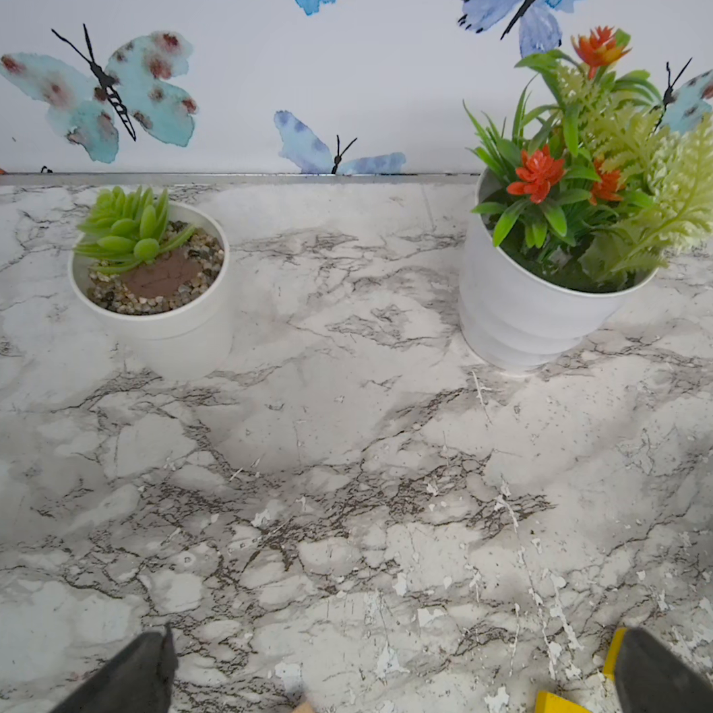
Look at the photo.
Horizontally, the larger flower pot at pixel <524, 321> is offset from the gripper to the right.
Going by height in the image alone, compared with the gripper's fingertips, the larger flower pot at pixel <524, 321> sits higher.
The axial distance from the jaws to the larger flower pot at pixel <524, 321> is 23 cm.
